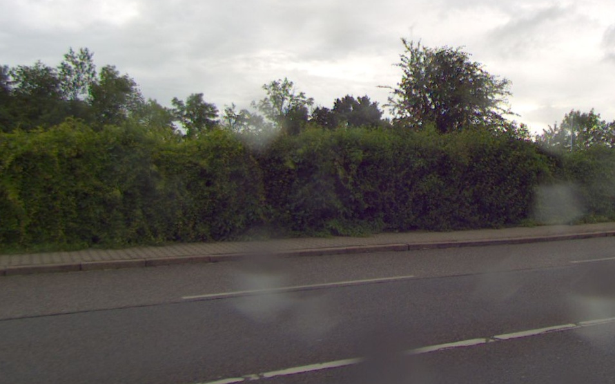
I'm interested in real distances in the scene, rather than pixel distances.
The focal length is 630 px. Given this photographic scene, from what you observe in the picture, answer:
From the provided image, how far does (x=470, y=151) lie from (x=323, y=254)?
20.5 ft

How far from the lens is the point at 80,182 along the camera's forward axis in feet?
39.9

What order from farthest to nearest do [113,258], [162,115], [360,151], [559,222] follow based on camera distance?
[162,115] → [559,222] → [360,151] → [113,258]

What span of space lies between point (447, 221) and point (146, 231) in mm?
6885

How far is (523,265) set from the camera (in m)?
9.12

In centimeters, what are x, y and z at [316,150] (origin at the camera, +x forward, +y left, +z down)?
(1368, -22, -86)

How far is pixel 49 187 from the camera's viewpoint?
11.9 meters

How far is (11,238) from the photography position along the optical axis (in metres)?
11.6

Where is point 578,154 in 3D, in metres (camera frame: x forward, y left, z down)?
(17.89, -8.02, -1.04)

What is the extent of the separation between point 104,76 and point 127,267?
67485mm

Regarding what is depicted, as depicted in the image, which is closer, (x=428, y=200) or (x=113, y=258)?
(x=113, y=258)

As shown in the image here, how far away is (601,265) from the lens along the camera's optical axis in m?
9.00

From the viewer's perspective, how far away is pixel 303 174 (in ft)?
45.6

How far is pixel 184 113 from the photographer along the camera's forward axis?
75299 millimetres

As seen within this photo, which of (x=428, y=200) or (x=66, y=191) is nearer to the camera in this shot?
(x=66, y=191)

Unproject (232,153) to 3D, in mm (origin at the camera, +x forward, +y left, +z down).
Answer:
(13430, 1509, -768)

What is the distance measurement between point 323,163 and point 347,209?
122cm

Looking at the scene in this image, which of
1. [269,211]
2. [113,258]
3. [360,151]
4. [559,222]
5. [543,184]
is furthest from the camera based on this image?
[543,184]

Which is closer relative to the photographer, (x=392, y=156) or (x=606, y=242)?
(x=606, y=242)

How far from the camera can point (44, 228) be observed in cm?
1179

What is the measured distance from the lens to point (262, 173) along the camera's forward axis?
44.5 ft

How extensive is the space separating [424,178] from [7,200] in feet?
27.8

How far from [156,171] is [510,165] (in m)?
9.03
